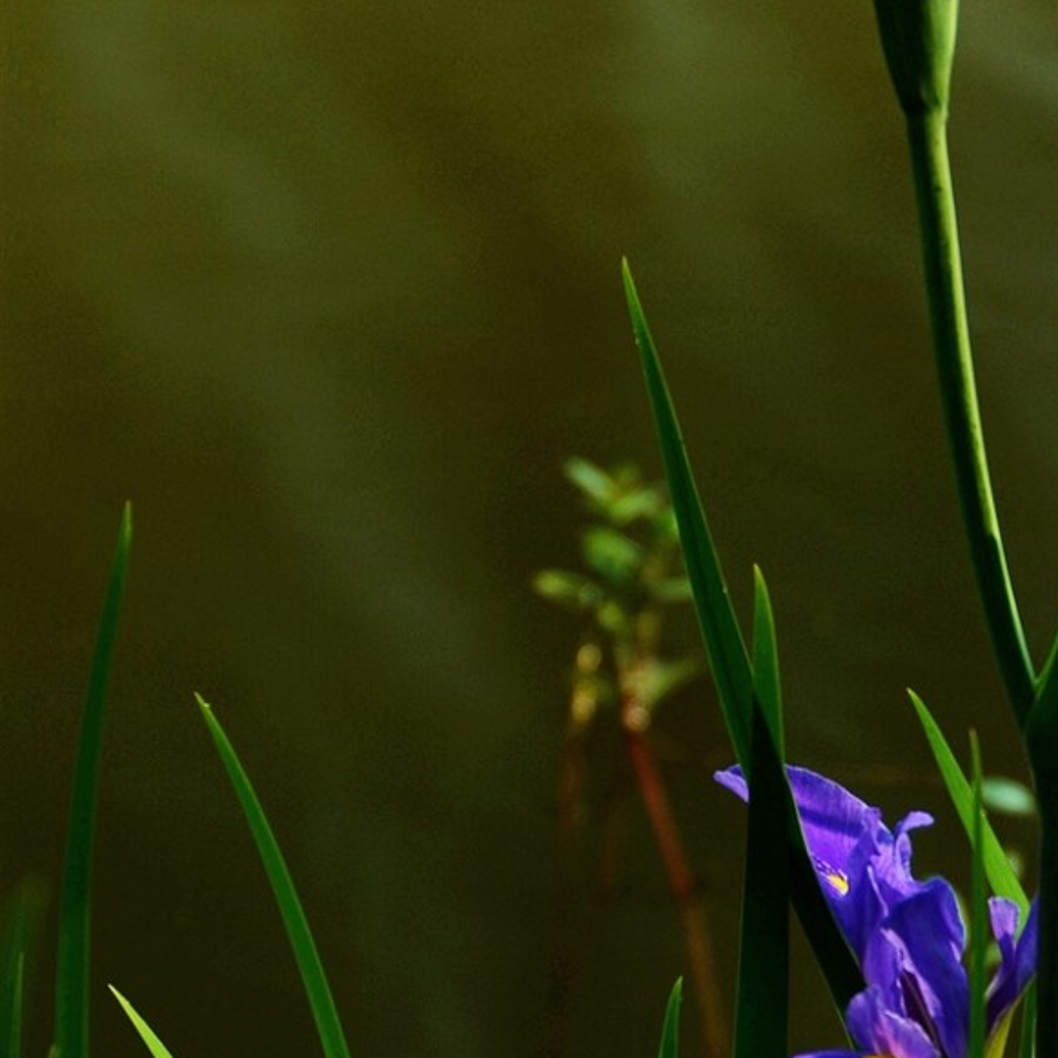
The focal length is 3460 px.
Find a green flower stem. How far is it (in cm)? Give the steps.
Location: (966, 403)
Edges: (916, 117), (1020, 722)
Apparent size = sqrt((1020 - 916)^2 + (722 - 117)^2) = 614 px
Physical size: about 9.1 cm
Depth = focal length * physical size / apparent size = 3460 * 9.1 / 614 = 51.3 cm
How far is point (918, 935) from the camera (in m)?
0.563
